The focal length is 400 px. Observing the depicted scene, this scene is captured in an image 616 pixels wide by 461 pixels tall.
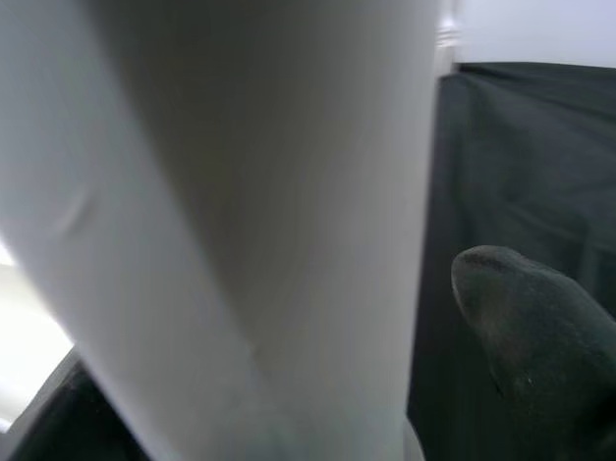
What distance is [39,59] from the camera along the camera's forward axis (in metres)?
0.09

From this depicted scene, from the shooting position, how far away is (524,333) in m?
0.07

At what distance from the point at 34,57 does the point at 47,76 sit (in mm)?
14

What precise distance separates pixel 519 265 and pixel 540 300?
0.01m

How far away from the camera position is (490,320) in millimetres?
71

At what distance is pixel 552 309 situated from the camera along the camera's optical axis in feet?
0.23

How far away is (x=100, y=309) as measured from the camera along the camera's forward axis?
120 mm

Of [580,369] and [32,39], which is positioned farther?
[32,39]

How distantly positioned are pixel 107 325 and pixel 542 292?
10.9 cm

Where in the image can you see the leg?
(241,190)

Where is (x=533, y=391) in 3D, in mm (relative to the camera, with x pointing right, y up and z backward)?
(38, -27, -66)

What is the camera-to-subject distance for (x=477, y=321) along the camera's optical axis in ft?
0.27

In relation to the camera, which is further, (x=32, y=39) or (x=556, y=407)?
(x=32, y=39)

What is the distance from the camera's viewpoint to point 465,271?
94 millimetres

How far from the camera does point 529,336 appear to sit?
0.222 feet

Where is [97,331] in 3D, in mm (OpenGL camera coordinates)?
(-54, -26, -102)

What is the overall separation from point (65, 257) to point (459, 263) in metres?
0.12
